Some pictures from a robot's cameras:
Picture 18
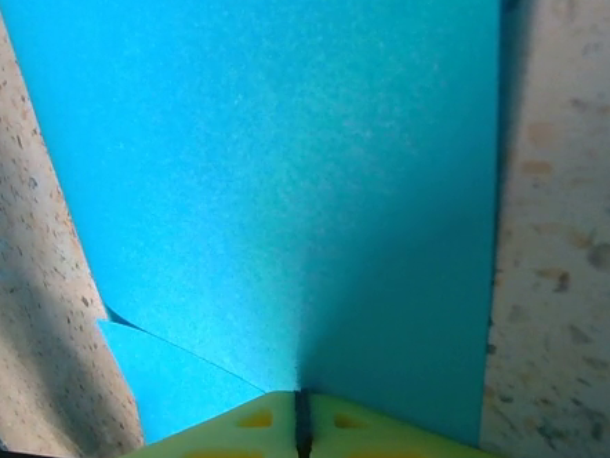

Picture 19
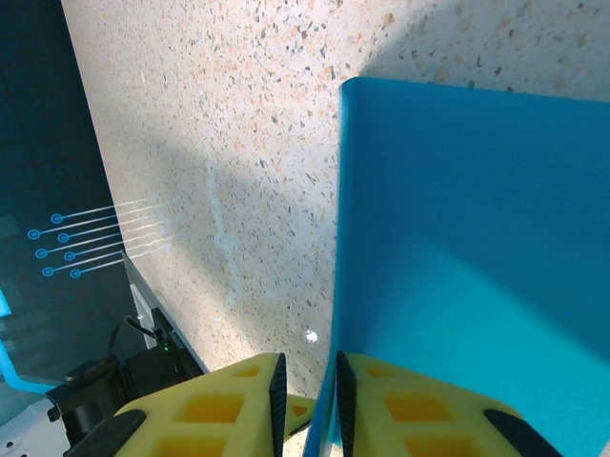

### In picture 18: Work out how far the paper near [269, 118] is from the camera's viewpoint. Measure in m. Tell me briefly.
0.08 meters or so.

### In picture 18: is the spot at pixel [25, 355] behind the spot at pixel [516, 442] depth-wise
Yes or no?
Yes.

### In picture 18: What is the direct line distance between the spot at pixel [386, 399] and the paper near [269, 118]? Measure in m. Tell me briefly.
Around 0.04 meters, point to point.

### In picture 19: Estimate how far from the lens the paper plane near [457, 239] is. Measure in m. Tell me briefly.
Estimated at 0.11 meters.

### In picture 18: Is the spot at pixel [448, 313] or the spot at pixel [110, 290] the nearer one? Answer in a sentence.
That would be the spot at pixel [448, 313].

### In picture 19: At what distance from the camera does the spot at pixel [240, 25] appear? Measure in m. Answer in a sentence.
The spot at pixel [240, 25] sits about 0.17 meters away.

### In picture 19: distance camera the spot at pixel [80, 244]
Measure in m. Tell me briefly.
About 0.68 meters.

